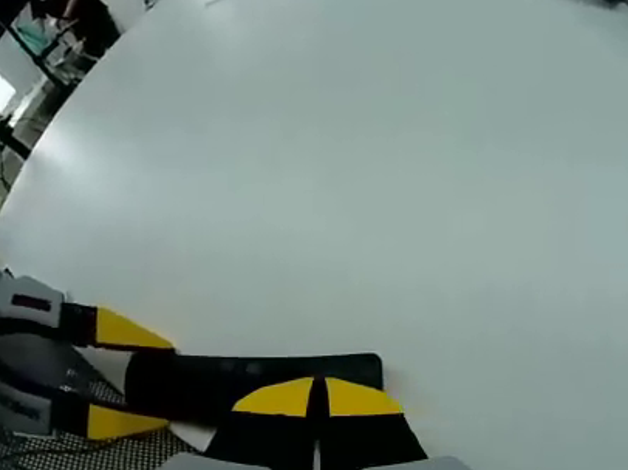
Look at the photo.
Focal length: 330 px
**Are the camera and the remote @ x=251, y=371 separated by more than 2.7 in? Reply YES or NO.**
YES

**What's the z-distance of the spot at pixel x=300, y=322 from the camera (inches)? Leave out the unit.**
6.2

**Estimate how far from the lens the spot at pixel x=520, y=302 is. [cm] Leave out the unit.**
12.2

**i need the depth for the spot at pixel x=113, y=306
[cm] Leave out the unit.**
20.8

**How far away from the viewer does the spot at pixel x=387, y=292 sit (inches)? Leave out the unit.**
5.8

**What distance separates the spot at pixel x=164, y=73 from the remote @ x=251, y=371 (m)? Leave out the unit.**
0.411

